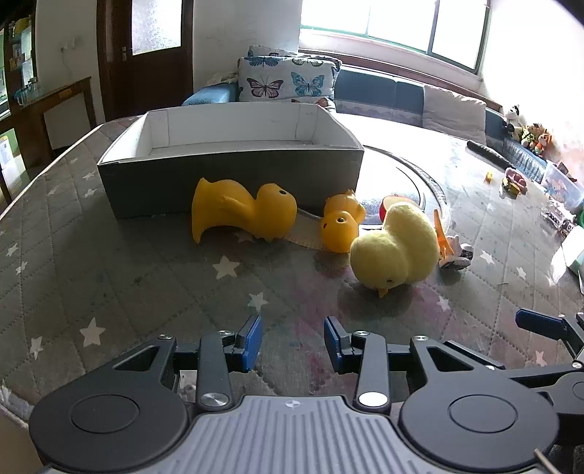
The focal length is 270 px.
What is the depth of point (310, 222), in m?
0.279
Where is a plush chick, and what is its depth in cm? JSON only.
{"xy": [396, 248], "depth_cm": 19.2}
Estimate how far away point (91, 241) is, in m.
0.232
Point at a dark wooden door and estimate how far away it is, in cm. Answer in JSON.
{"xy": [146, 54], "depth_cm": 153.9}
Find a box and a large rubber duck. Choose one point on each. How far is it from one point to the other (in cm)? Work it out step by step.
Box: pixel (234, 175), depth ≈ 24.9 cm
Large rubber duck: pixel (243, 213), depth ≈ 22.0 cm
Difference across the image ≈ 4.5 cm
Depth difference = 24.9 - 22.0 = 2.9 cm
Total distance = √(difference across the image² + depth difference²) = √(4.5² + 2.9²) = 5.4 cm
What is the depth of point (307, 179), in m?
0.270
